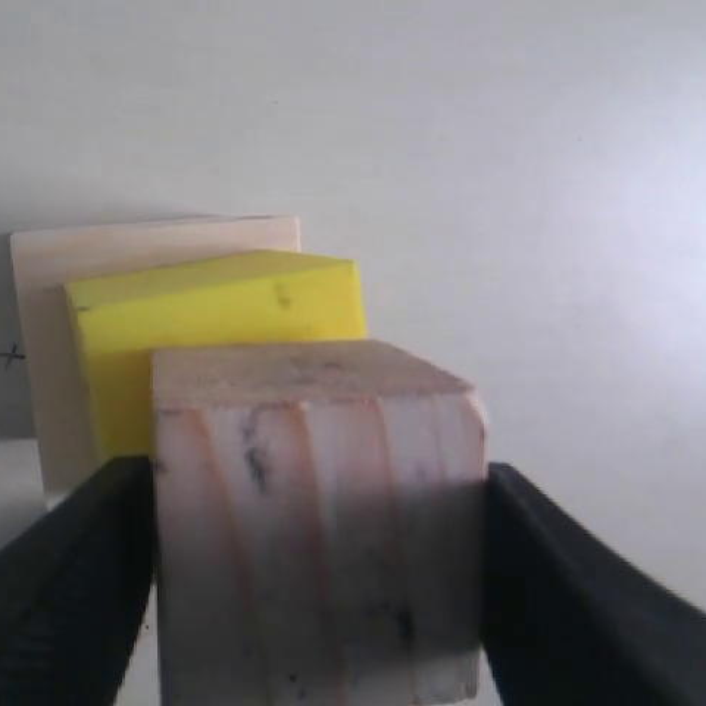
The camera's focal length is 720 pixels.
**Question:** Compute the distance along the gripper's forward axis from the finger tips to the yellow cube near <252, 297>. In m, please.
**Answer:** 0.041 metres

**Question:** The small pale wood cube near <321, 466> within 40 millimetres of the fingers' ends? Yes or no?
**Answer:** Yes

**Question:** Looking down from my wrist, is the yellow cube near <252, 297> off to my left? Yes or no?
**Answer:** Yes

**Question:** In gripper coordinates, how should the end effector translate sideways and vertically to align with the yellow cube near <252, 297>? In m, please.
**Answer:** Left 0.014 metres, up 0.024 metres

